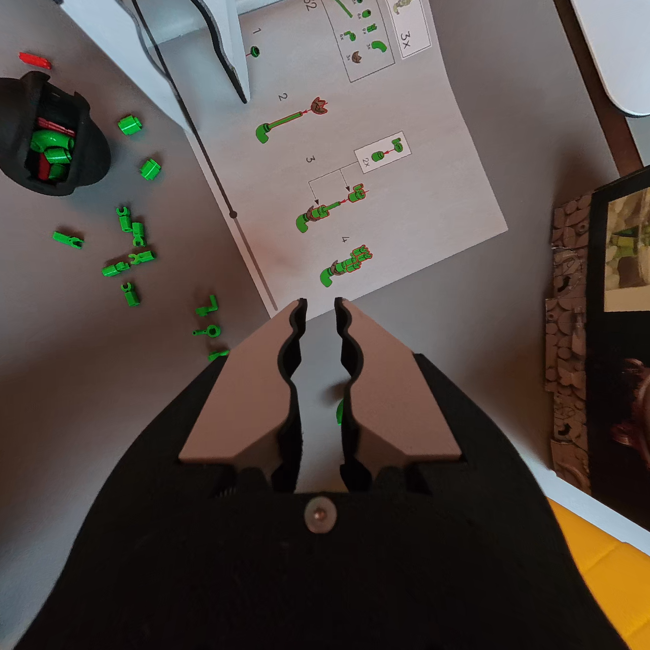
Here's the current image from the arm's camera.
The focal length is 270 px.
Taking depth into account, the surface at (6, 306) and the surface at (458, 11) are 34.9 centimetres apart.
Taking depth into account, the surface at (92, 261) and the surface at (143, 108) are 10.1 centimetres apart.
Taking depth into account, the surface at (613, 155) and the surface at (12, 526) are 47.2 centimetres apart.
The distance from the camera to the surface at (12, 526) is 16.9 centimetres.
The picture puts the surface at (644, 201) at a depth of 14.2 centimetres.
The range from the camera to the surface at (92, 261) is 17.0 centimetres.
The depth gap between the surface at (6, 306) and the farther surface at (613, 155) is 2.9 centimetres.
